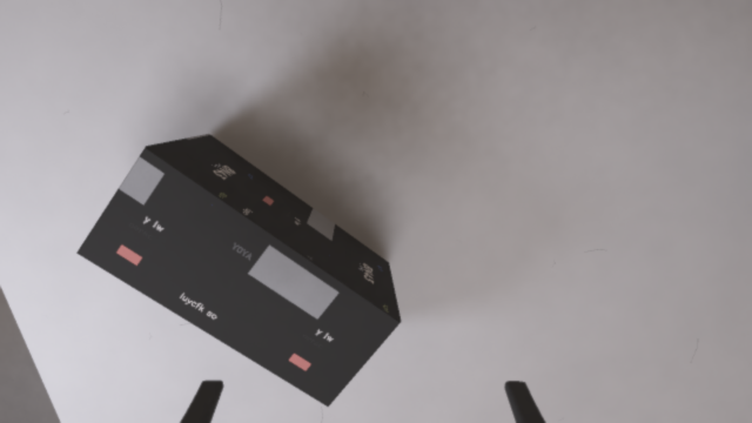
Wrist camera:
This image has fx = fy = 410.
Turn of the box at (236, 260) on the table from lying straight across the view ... 38°
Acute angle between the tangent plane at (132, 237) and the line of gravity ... 90°
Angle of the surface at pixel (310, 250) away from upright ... 0°
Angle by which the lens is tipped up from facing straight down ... 15°
